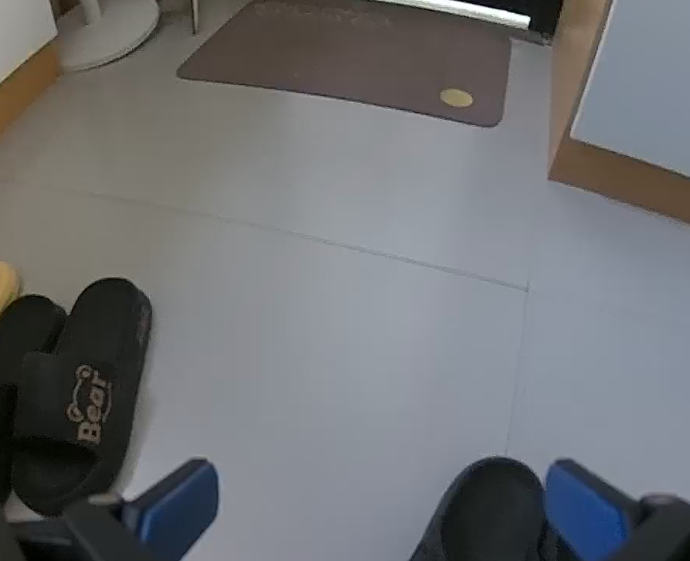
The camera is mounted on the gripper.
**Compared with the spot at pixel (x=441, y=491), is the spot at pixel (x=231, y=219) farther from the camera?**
Yep

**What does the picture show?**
A robot or hand-held gripper with blue pads is above a grey tiled floor with black slippers, a brown mat and parts of furniture in view.

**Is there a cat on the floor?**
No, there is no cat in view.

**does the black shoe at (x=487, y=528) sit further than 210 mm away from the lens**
Yep

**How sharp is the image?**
Slightly soft and blurry

